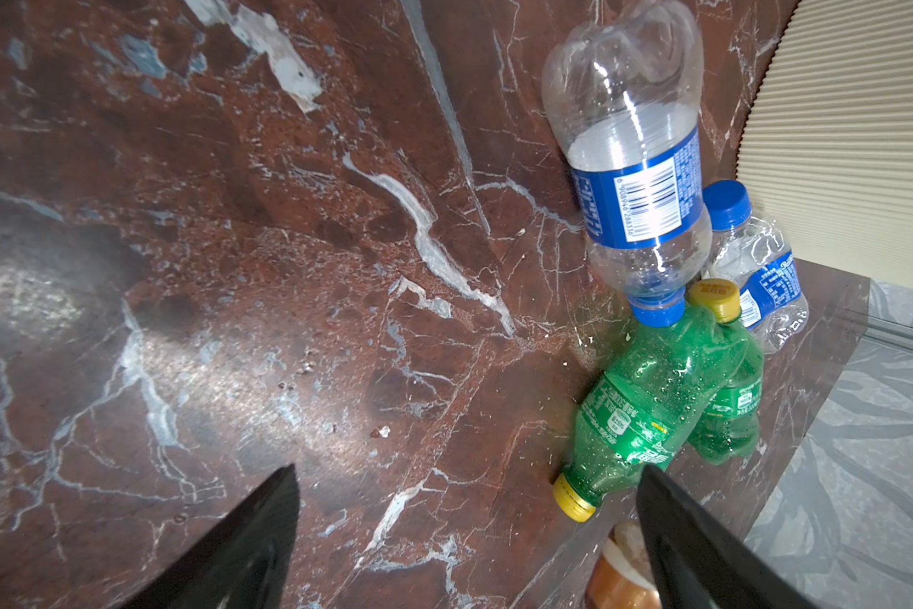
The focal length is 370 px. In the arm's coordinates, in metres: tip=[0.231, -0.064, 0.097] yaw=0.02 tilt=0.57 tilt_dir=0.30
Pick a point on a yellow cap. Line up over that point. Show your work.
Yellow cap: at (573, 504)
Spot straight below the gripper: (357, 343)
Gap right in the image ≈ 0.130 m
Gap up in the image ≈ -0.143 m
Image right, in the arm's axes = (cos(yaw), sin(yaw)) = (cos(0.02), sin(0.02)) = (1.000, 0.020)
Image up, in the arm's axes = (-sin(yaw), cos(yaw)) = (-0.020, 1.000)
Move = gap right · image right + gap up · image up = 0.130 · (1.000, 0.020) + (-0.143) · (-0.020, 1.000) = (0.133, -0.140) m
Target = tip + move = (0.231, -0.064) + (0.133, -0.140) = (0.364, -0.204) m
Distance to move = √(0.133² + (-0.140)²) = 0.193 m
Lined up before moving (within 0.02 m)? 0.193 ≥ 0.02, so no
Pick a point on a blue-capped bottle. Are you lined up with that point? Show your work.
Blue-capped bottle: at (752, 260)
Spot straight below the gripper: (357, 343)
Gap right in the image ≈ 0.289 m
Gap up in the image ≈ 0.002 m
Image right, in the arm's axes = (cos(yaw), sin(yaw)) = (cos(0.02), sin(0.02)) = (1.000, 0.020)
Image up, in the arm's axes = (-sin(yaw), cos(yaw)) = (-0.020, 1.000)
Move = gap right · image right + gap up · image up = 0.289 · (1.000, 0.020) + 0.002 · (-0.020, 1.000) = (0.289, 0.008) m
Target = tip + move = (0.231, -0.064) + (0.289, 0.008) = (0.520, -0.056) m
Distance to move = √(0.289² + 0.008²) = 0.289 m
Lined up (within 0.02 m)? 0.289 ≥ 0.02, so no
